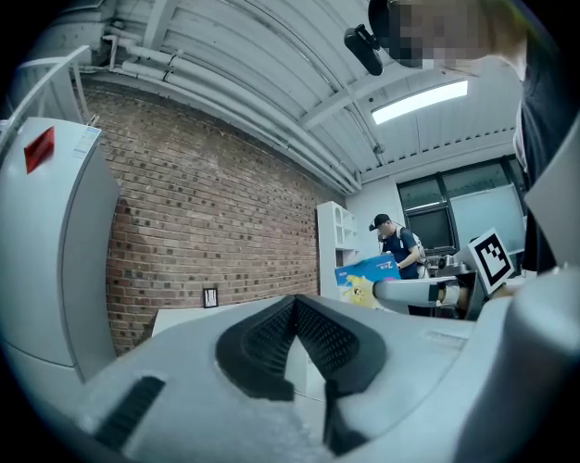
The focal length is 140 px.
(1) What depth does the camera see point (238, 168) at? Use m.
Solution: 1.298
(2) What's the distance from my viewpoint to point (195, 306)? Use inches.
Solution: 33.8
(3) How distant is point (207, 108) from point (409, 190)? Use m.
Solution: 3.630
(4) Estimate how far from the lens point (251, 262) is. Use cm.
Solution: 126.3
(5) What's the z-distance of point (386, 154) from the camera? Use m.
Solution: 2.127
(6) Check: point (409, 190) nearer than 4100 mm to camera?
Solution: yep
